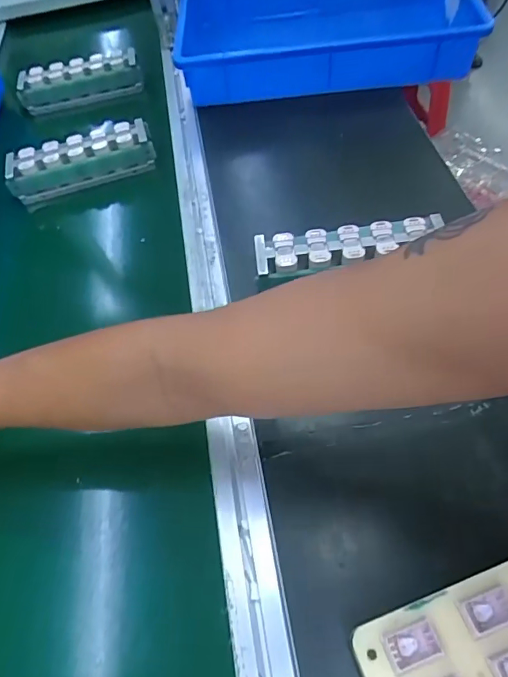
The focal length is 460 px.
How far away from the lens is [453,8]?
679mm

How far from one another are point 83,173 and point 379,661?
623mm

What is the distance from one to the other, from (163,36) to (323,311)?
769 mm

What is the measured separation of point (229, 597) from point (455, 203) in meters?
0.517

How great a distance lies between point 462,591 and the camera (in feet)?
0.990

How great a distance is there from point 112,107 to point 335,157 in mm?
405

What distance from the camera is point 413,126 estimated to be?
61.8 centimetres

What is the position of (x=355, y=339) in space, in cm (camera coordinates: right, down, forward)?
(5.1, 0.0, 23.0)

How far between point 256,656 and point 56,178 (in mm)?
593

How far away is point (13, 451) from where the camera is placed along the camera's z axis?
0.450 metres

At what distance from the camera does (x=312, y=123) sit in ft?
2.086

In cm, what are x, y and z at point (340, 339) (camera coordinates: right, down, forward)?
(4.4, 0.0, 23.4)

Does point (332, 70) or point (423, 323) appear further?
point (332, 70)

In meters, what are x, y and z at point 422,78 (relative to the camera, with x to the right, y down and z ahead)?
(0.242, -0.372, 0.652)

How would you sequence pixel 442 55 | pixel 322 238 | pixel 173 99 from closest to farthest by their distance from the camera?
pixel 322 238 < pixel 442 55 < pixel 173 99

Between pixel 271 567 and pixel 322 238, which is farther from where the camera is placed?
pixel 322 238

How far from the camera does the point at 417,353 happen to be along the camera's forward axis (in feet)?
0.710

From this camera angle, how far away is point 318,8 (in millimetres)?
773

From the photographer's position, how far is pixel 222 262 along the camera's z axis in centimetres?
51.3

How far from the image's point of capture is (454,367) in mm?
210

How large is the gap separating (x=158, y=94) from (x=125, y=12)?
0.388 metres

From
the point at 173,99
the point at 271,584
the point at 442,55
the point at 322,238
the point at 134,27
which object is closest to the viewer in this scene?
the point at 271,584

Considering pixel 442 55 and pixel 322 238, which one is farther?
pixel 442 55
